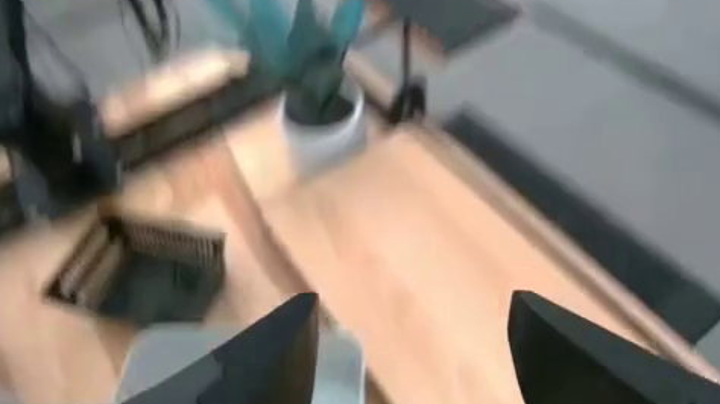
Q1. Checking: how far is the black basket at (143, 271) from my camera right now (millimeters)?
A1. 535 mm or so.

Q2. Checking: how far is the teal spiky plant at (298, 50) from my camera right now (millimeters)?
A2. 483 mm or so.

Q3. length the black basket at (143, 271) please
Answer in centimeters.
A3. About 16.1 cm, I think.

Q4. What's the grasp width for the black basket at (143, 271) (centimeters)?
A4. That'd be about 10.7 cm.

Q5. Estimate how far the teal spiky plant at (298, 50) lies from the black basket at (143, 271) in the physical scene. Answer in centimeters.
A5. 28.9 cm

